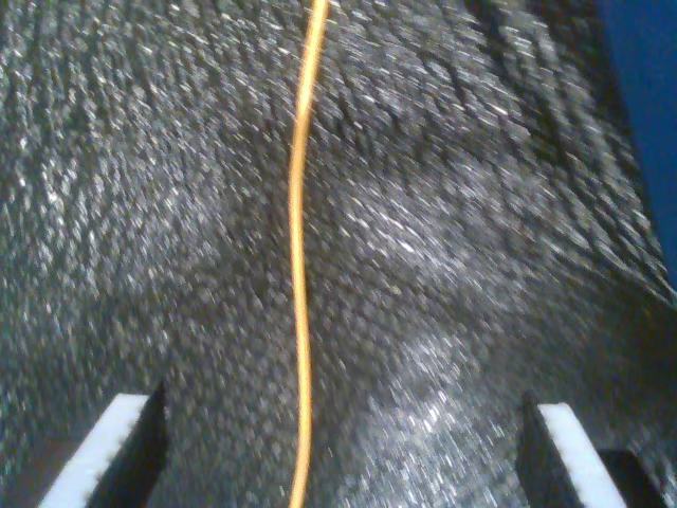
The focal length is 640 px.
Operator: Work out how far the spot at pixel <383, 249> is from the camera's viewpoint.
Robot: 35.4 centimetres.
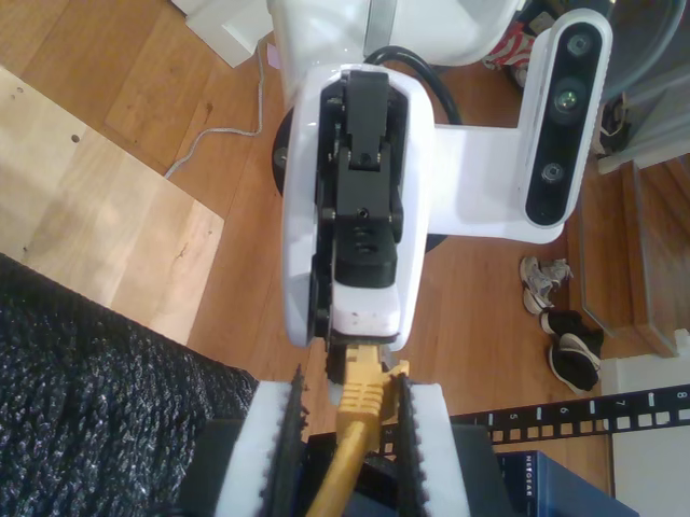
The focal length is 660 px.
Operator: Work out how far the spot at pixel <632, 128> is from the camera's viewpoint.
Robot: 335.5 centimetres.
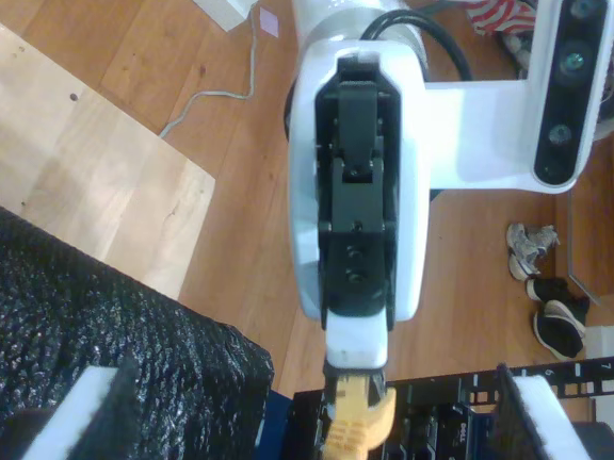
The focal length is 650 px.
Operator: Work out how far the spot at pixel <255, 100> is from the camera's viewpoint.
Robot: 194.8 centimetres.
